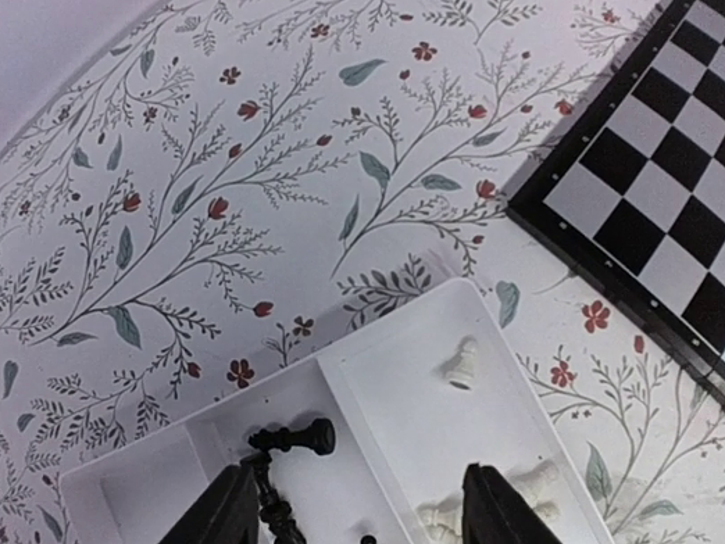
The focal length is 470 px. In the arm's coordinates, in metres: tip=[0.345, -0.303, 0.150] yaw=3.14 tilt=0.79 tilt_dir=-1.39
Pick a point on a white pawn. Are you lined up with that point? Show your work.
White pawn: at (463, 367)
Spot straight below the gripper: (412, 440)
Offset right in the picture: about 0.027 m
Offset up in the picture: about 0.036 m
Picture right, in the arm's axes = (cos(yaw), sin(yaw)) = (cos(3.14), sin(3.14)) = (-1.000, 0.002)
Picture up, in the arm's axes = (-sin(yaw), cos(yaw)) = (-0.002, -1.000)
Move = offset right * picture right + offset up * picture up = 0.027 * (-1.000, 0.002) + 0.036 * (-0.002, -1.000) = (-0.027, -0.036) m
New position = tip + move = (0.345, -0.303) + (-0.027, -0.036) = (0.318, -0.339) m
Distance to move = sqrt((-0.027)^2 + (-0.036)^2) = 0.045 m
Lined up (within 0.02 m)? 0.045 >= 0.02, so no
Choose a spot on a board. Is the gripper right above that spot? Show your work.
Board: at (670, 199)
Spot straight below the gripper: (412, 440)
Offset right in the picture: about 0.150 m
Offset up in the picture: about 0.114 m
Picture right, in the arm's axes = (cos(yaw), sin(yaw)) = (cos(3.14), sin(3.14)) = (-1.000, 0.002)
Picture up, in the arm's axes = (-sin(yaw), cos(yaw)) = (-0.002, -1.000)
Move = offset right * picture right + offset up * picture up = 0.150 * (-1.000, 0.002) + 0.114 * (-0.002, -1.000) = (-0.150, -0.114) m
New position = tip + move = (0.345, -0.303) + (-0.150, -0.114) = (0.195, -0.417) m
Distance to move = sqrt((-0.150)^2 + (-0.114)^2) = 0.188 m
Lined up (within 0.02 m)? 0.188 >= 0.02, so no
